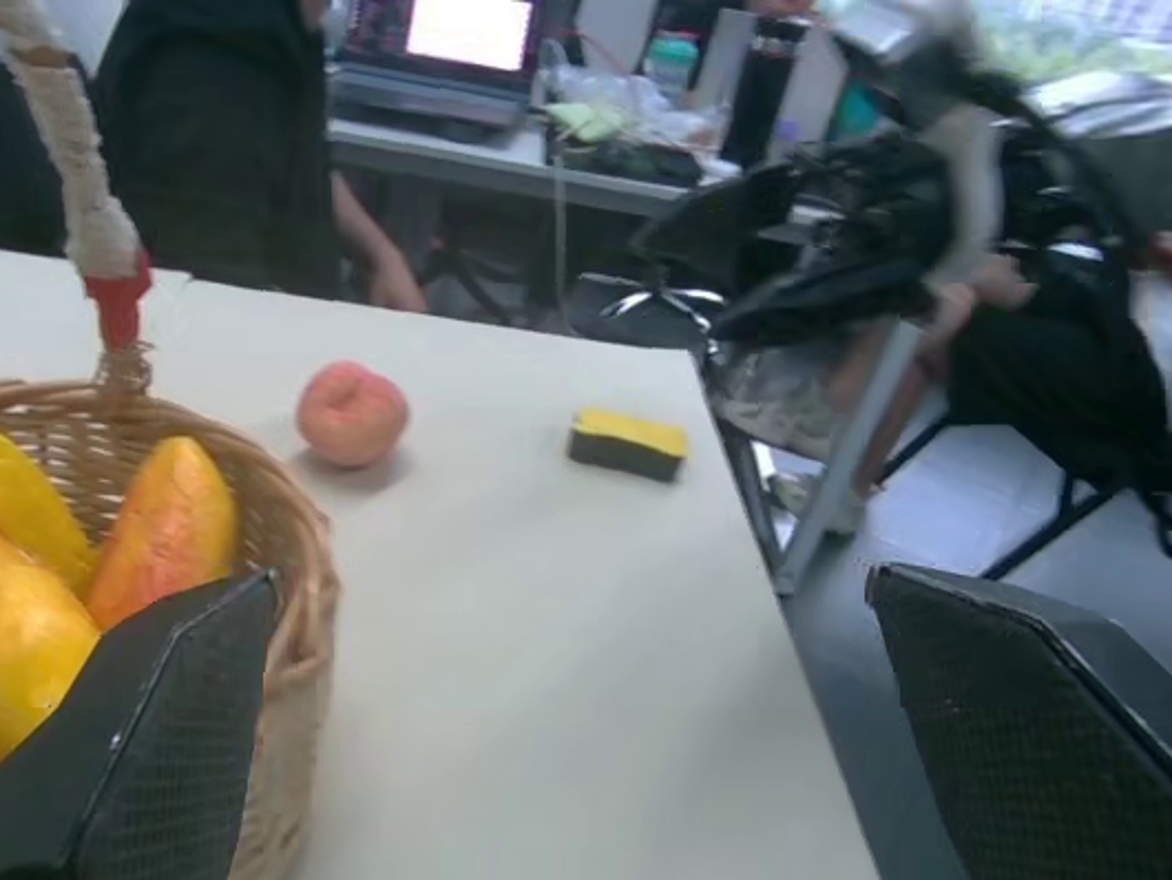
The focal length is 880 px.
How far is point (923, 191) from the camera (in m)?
0.308
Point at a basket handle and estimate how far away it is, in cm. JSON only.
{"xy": [105, 244], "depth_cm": 28.7}
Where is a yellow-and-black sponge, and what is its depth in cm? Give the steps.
Position in the image: (611, 441)
Endpoints: (571, 431), (683, 457)
Span in pixels = sqrt((683 - 571)**2 + (457 - 431)**2) = 115 px
Physical span ~ 6.9 cm
Depth = focal length * physical span / span in pixels = 880 * 6.9 / 115 = 52.8 cm
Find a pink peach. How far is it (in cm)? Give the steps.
Position in the image: (350, 407)
Endpoints: (303, 392), (396, 439)
Span in pixels = sqrt((396 - 303)**2 + (439 - 392)**2) = 104 px
Physical span ~ 5.8 cm
Depth = focal length * physical span / span in pixels = 880 * 5.8 / 104 = 49.1 cm
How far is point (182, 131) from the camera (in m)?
0.870
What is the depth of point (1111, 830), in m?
0.064
